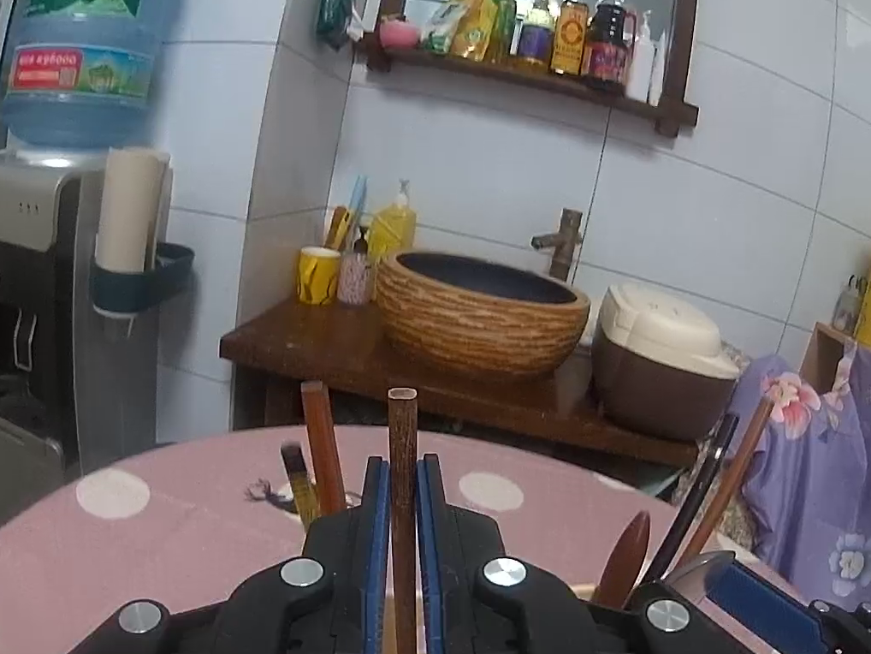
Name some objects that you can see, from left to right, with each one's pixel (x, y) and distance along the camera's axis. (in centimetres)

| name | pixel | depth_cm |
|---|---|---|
| yellow cup | [318, 267] | 105.8 |
| yellow pump bottle | [392, 228] | 111.8 |
| brown woven basin | [458, 312] | 77.8 |
| white and brown rice cooker | [662, 368] | 68.2 |

